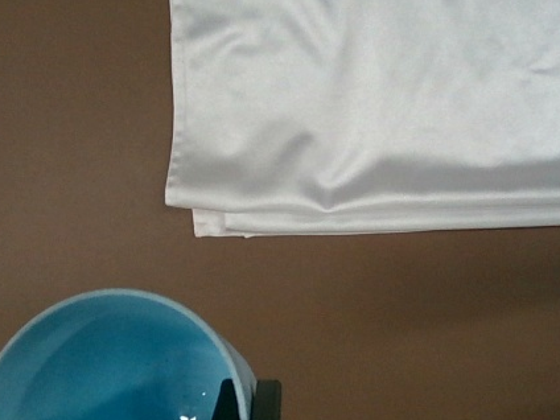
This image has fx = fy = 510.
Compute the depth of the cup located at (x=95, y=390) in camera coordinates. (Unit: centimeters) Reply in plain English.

The z-distance from the camera to the cup located at (x=95, y=390) is 17.5 cm.

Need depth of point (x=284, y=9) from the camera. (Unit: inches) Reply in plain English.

Seen from the camera, point (x=284, y=9) lies at a depth of 17.4 in.

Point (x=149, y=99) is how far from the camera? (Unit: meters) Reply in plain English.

Seen from the camera, point (x=149, y=99) lies at a depth of 0.461 m.

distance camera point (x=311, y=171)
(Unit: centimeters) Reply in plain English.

The z-distance from the camera to point (x=311, y=171) is 43.9 cm.

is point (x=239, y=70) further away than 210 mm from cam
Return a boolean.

True

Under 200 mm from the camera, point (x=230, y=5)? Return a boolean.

False

